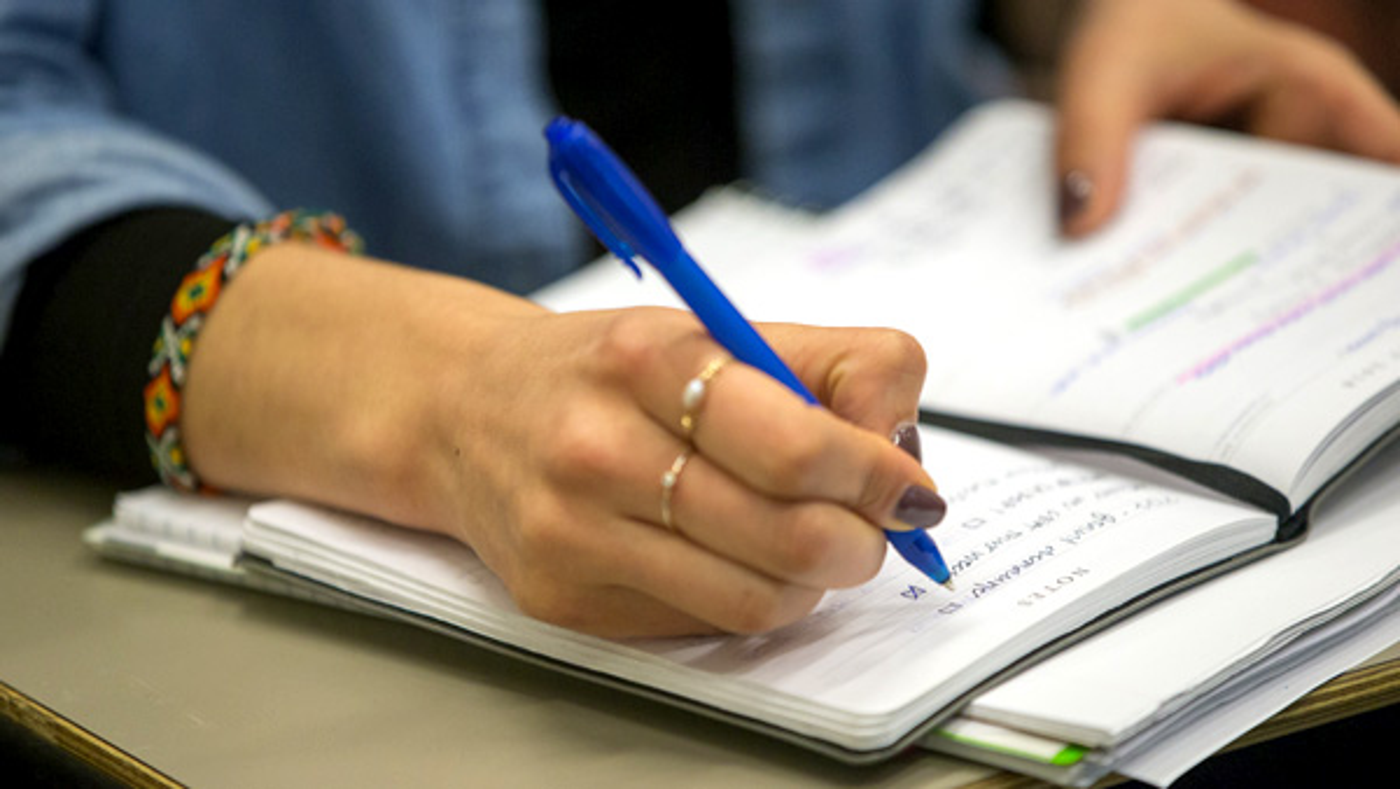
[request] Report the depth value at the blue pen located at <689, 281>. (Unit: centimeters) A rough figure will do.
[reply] 39 cm.
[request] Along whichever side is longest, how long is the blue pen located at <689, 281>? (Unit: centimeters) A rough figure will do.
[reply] 12 cm.
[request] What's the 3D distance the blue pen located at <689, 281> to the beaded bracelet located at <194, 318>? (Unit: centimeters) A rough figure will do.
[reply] 17 cm.
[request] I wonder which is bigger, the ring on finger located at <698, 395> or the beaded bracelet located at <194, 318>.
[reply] The beaded bracelet.
